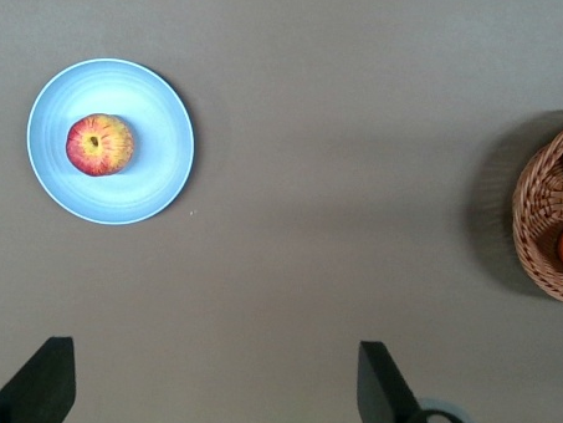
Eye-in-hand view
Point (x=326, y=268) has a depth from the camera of 0.646 m.
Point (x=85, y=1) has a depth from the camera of 0.536 m.
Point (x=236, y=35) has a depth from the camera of 0.561 m.
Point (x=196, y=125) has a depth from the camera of 0.584 m.
